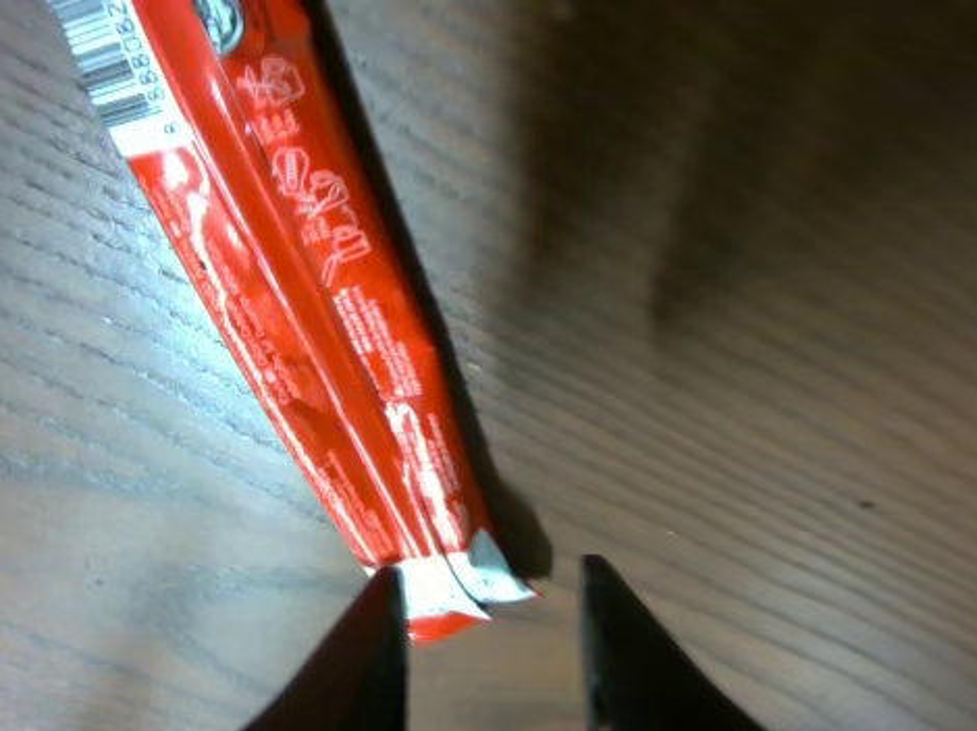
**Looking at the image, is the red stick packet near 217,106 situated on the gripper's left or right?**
The red stick packet near 217,106 is positioned to the gripper's left.

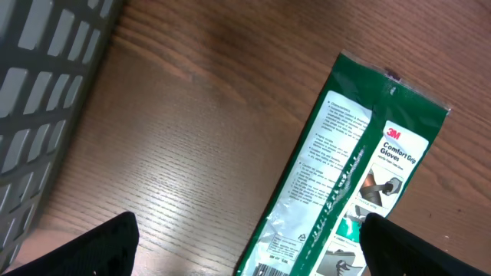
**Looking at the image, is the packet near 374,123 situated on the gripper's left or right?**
The packet near 374,123 is positioned to the gripper's right.

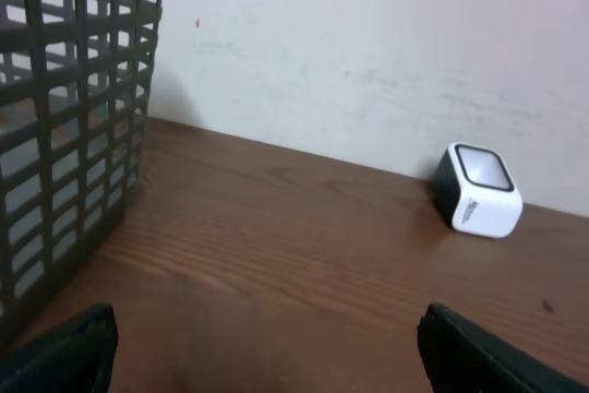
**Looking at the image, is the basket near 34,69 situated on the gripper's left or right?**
The basket near 34,69 is positioned to the gripper's left.

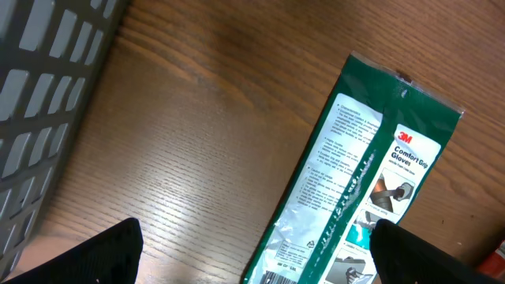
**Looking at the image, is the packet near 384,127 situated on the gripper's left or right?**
The packet near 384,127 is positioned to the gripper's right.

